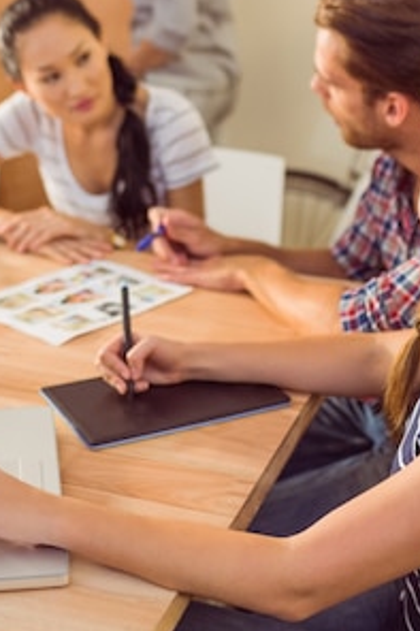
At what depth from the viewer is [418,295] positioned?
1.46m

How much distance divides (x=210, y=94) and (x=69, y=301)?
1.58 m

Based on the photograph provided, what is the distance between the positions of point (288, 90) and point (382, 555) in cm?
254

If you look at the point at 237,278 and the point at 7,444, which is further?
the point at 237,278

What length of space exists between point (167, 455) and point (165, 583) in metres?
0.24

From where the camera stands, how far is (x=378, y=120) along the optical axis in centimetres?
156

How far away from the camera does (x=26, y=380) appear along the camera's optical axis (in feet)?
4.55

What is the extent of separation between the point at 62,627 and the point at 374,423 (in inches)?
35.5

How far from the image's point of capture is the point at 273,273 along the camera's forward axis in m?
1.69

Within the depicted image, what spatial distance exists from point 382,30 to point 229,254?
53cm

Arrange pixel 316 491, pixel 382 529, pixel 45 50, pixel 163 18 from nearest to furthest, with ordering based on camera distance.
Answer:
pixel 382 529, pixel 316 491, pixel 45 50, pixel 163 18

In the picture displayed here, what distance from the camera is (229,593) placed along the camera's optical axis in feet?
3.24

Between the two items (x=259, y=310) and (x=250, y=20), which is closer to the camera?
(x=259, y=310)

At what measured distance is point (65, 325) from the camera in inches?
61.0

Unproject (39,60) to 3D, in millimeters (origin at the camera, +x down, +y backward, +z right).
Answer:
(-470, -1908, -317)

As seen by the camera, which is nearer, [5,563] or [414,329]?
[5,563]

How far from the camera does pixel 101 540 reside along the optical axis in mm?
998

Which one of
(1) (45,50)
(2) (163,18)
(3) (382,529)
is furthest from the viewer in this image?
(2) (163,18)

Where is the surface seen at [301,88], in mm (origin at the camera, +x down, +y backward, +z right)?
(-721, -3293, 292)

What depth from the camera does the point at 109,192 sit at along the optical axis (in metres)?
2.09

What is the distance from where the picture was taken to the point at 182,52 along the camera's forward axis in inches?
117

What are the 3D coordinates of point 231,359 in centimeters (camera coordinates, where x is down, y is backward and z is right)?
(6, -139, 3)

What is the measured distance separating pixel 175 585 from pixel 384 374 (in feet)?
1.69
